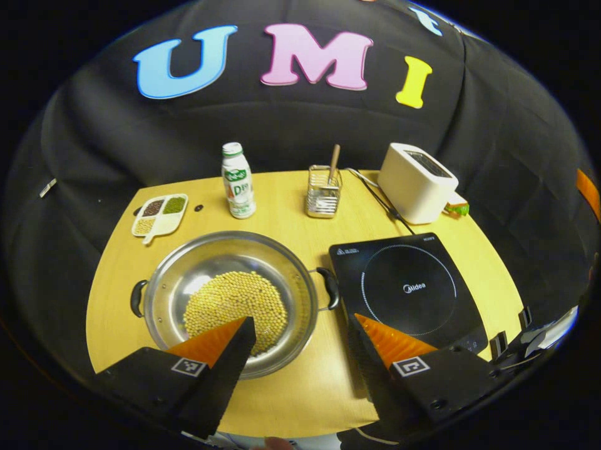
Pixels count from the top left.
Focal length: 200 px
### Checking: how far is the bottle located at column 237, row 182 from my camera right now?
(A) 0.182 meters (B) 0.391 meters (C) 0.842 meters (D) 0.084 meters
(B)

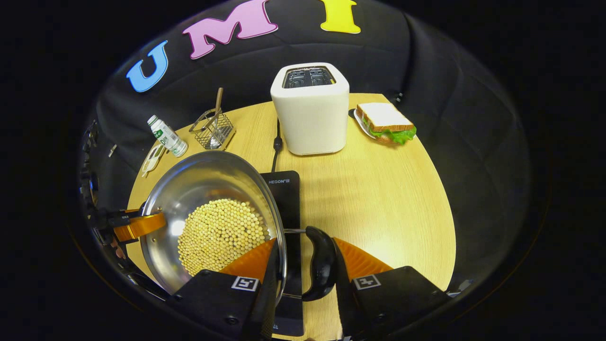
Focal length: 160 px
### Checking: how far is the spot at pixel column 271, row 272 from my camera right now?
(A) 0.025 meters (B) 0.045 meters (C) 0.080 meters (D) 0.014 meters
(C)

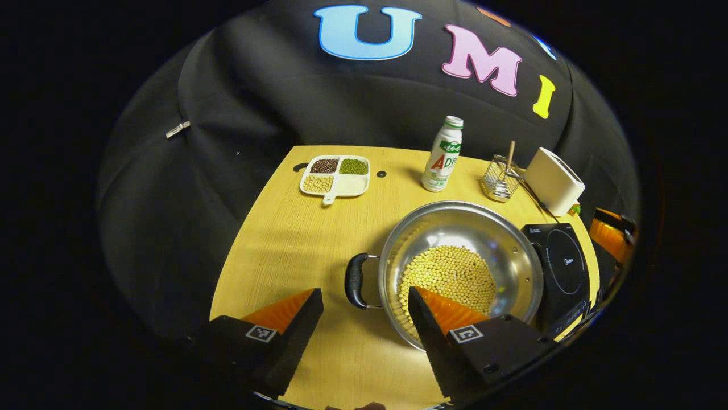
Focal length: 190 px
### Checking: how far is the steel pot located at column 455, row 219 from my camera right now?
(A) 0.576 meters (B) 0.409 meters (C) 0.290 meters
(C)

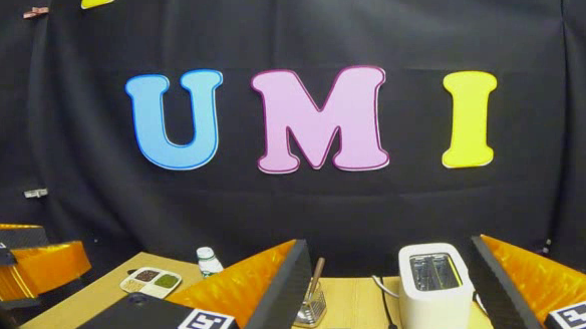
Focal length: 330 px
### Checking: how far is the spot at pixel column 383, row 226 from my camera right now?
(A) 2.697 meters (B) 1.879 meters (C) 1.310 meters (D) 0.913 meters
(D)

